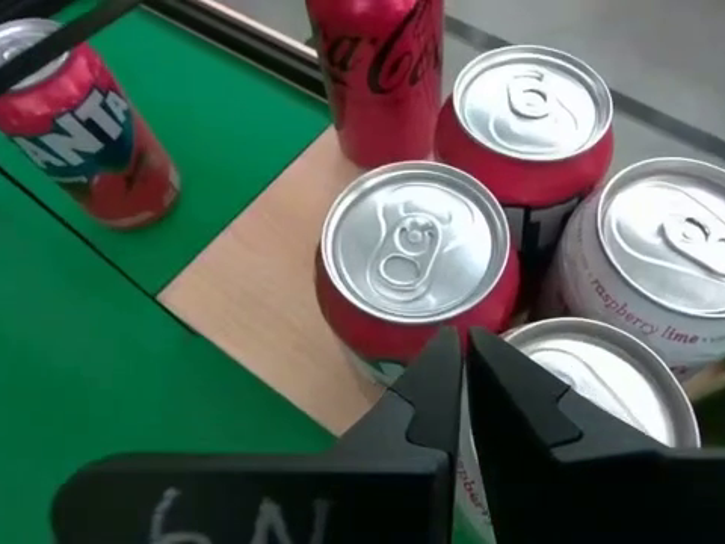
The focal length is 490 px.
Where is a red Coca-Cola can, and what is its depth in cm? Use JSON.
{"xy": [375, 61], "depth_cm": 22.5}
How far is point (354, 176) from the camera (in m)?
0.30
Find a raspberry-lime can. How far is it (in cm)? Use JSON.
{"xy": [686, 248], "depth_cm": 13.6}
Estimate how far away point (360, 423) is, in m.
0.06
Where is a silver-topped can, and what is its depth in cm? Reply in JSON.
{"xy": [607, 377], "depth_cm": 12.1}
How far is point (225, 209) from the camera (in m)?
0.34
